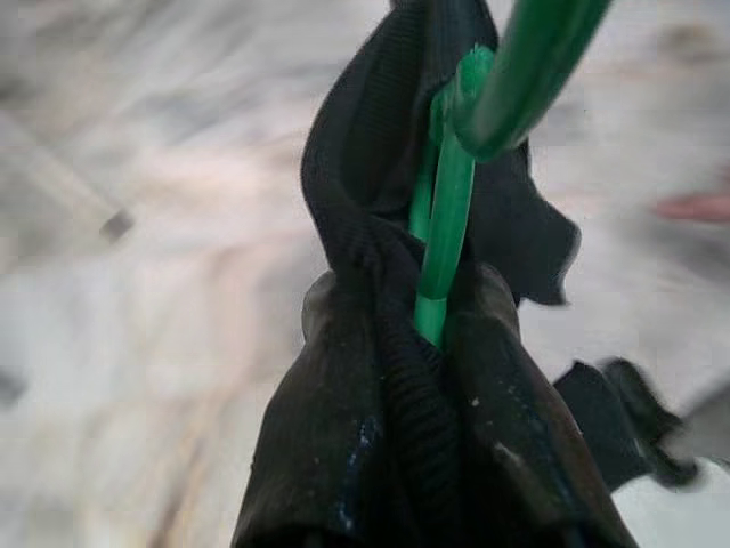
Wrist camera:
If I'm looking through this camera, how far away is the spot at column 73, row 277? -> 82.5 cm
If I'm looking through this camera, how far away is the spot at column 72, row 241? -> 84.1 cm
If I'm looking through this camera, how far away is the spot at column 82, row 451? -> 76.1 cm
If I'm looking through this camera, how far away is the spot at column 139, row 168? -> 86.5 cm
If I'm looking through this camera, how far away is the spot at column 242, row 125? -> 86.9 cm
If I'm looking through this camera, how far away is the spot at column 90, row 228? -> 84.3 cm
